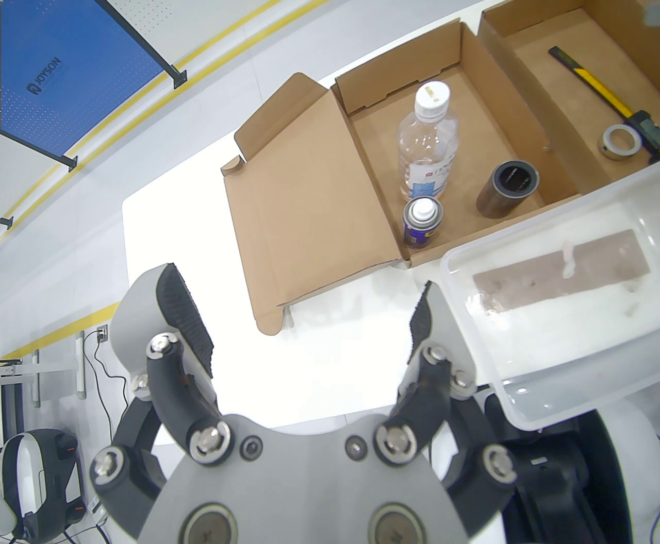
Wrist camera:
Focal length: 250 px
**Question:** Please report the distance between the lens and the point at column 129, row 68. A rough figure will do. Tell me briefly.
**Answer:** That's 69 inches.

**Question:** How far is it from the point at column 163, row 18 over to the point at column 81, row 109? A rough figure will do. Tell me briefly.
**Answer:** That's roughly 43 inches.

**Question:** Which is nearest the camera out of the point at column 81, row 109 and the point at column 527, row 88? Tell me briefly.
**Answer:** The closer one is the point at column 527, row 88.

